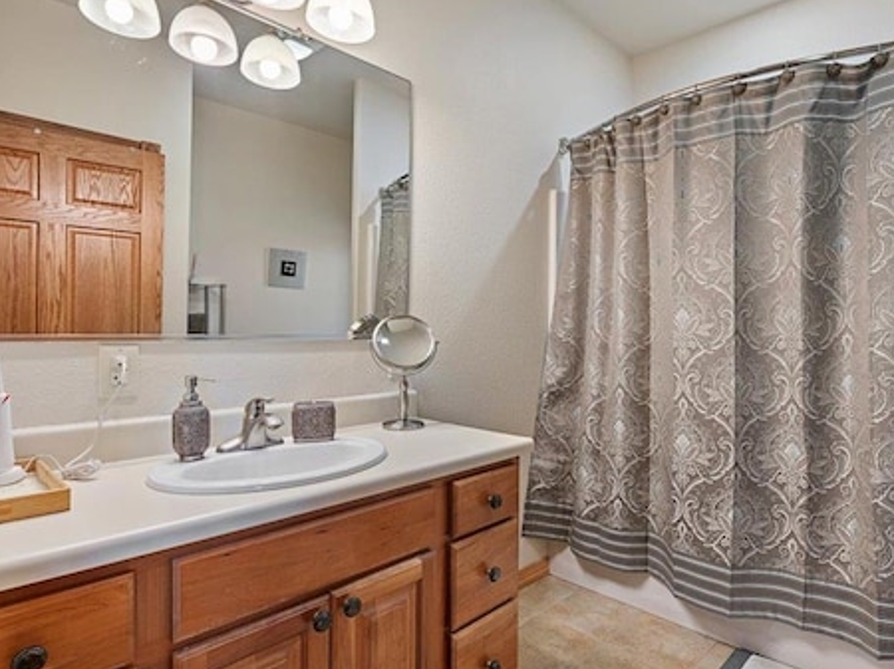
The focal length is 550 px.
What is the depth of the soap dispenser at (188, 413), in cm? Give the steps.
Opposite edges: (191, 374), (191, 461)
True size ≈ 20.0 cm
Size in pixels = 461 − 374 = 87 px
Distance = focal length × true size ÷ size in pixels = 550 × 20.0 ÷ 87 = 126.4 cm
